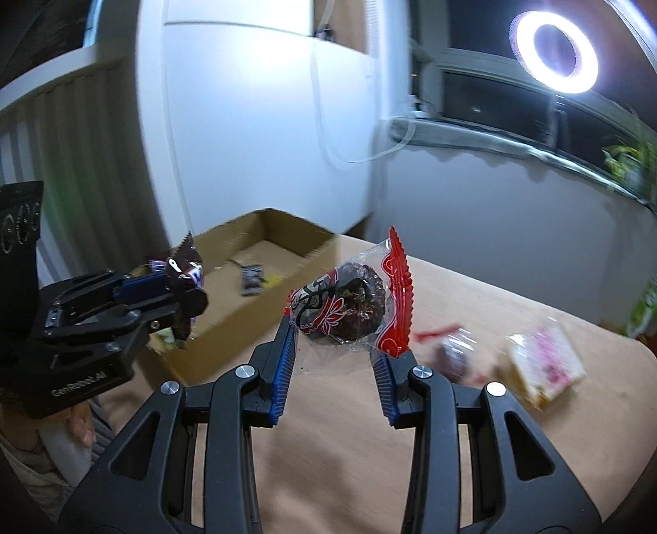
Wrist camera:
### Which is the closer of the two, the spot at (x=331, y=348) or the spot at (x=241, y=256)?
spot at (x=331, y=348)

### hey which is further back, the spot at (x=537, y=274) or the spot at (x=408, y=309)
spot at (x=537, y=274)

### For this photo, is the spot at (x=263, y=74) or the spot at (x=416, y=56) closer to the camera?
spot at (x=263, y=74)

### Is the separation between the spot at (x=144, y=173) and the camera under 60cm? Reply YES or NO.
YES

